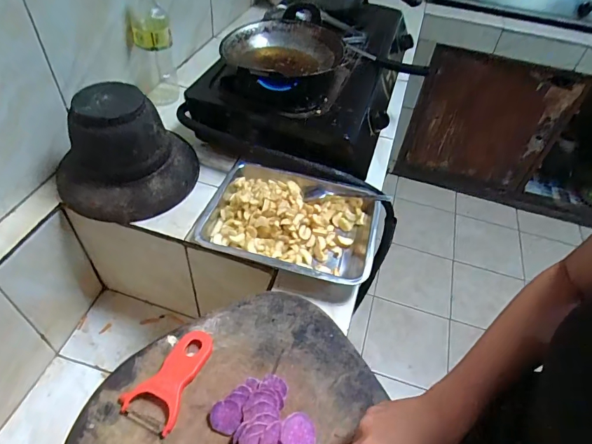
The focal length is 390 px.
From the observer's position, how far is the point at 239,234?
0.623 meters

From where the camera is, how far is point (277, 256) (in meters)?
0.619

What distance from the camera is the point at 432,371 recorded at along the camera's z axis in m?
1.337

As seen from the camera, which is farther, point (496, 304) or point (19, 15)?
point (496, 304)

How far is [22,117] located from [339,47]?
22.88 inches

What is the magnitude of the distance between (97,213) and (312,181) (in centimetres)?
37.3

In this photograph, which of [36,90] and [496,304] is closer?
[36,90]

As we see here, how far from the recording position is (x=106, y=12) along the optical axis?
0.726 metres

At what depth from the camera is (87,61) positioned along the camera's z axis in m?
0.712

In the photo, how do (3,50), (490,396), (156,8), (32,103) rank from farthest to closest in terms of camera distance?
1. (156,8)
2. (32,103)
3. (3,50)
4. (490,396)

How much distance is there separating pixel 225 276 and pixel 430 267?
116.5cm

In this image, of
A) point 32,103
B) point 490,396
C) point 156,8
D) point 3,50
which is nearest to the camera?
point 490,396

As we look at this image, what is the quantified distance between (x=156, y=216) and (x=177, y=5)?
61.2 cm

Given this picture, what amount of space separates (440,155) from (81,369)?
1.677 metres

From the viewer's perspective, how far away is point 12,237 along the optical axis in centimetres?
62.8

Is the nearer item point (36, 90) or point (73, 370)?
point (36, 90)

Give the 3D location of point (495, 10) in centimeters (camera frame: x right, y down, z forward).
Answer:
(73.4, -77.7, 143.7)

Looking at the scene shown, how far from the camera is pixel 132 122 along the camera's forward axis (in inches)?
23.89

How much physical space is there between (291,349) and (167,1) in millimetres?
905

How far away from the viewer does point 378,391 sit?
0.459 m

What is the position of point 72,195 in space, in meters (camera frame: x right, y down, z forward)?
(-0.376, -0.045, 0.656)

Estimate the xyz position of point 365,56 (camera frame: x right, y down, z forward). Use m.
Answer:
(0.156, -0.372, 0.877)

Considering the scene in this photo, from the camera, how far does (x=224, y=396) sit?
0.442 metres
